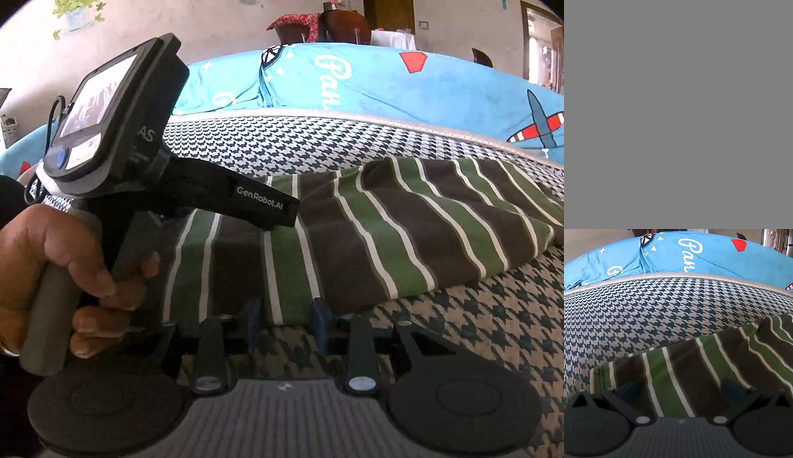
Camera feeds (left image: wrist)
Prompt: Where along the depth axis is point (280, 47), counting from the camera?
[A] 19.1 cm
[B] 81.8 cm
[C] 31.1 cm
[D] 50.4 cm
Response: D

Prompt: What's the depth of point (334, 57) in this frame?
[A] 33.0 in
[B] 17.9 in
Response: B

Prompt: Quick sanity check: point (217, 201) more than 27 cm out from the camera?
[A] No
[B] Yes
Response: A

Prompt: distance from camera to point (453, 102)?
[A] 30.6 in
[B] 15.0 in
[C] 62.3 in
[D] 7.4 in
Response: B

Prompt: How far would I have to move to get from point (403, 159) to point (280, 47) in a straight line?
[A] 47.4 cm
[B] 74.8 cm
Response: A

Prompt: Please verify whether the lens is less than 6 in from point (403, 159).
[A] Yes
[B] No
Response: B

